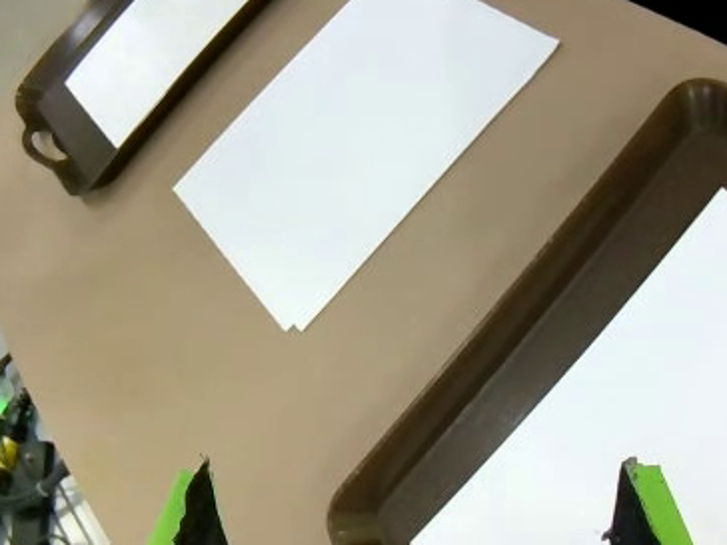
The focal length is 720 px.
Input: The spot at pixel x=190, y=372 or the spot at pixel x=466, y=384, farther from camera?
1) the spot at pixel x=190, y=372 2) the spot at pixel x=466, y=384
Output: 1)
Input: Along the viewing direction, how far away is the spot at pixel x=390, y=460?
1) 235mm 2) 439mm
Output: 2)
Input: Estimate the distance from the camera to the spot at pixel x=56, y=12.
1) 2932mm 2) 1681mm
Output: 1)
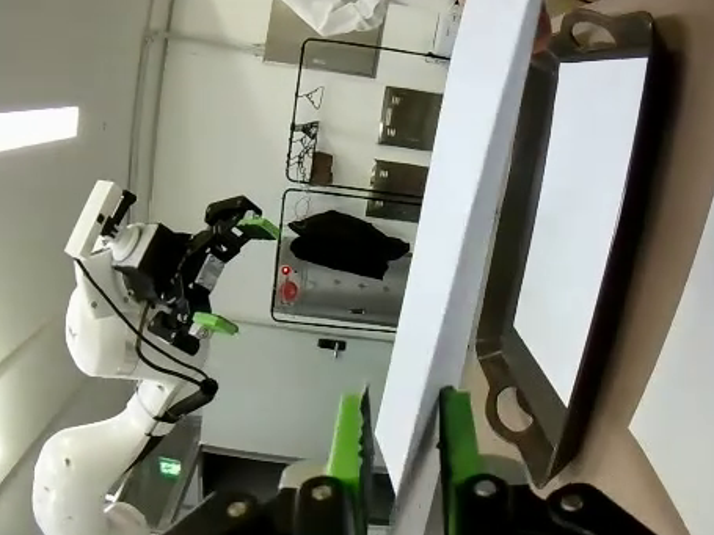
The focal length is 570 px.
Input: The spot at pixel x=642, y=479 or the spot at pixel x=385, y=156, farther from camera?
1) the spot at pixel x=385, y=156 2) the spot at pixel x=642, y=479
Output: 1)
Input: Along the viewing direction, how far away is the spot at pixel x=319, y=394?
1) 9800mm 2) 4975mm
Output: 2)
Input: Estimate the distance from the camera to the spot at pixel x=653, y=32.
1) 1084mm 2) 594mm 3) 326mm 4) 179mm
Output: 3)
